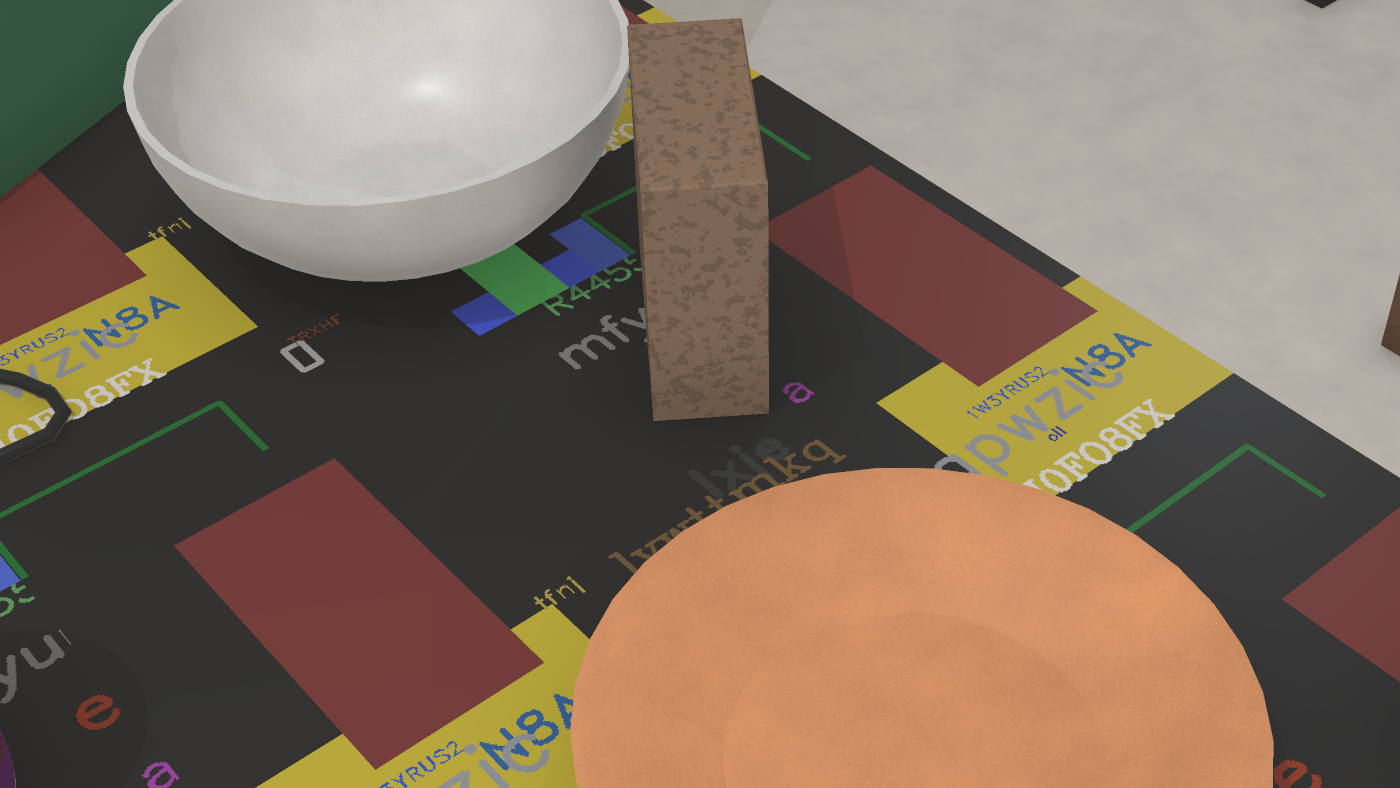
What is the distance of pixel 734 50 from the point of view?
0.608m

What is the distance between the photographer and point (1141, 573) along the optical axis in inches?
21.32

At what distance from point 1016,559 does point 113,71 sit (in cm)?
38.8

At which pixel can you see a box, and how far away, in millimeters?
(701, 218), 567 millimeters

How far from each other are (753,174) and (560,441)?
0.350 feet

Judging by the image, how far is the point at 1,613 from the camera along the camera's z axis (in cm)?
56.8

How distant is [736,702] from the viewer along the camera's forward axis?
20.98 inches

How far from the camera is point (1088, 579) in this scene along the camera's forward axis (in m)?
0.547

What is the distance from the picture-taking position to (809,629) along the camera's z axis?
0.550 meters

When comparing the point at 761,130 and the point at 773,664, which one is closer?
the point at 773,664

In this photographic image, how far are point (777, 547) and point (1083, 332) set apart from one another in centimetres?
14.5

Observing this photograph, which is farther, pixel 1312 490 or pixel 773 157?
pixel 773 157

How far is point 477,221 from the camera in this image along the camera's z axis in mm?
617

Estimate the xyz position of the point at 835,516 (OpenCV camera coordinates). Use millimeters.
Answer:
(37, 34, 563)

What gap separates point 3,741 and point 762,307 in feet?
0.777

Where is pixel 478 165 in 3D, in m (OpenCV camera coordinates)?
(-0.077, -0.080, 0.711)

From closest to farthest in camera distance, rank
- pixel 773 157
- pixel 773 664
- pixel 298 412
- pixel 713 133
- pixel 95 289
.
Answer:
pixel 773 664
pixel 713 133
pixel 298 412
pixel 95 289
pixel 773 157

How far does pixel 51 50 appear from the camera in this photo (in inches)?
27.94
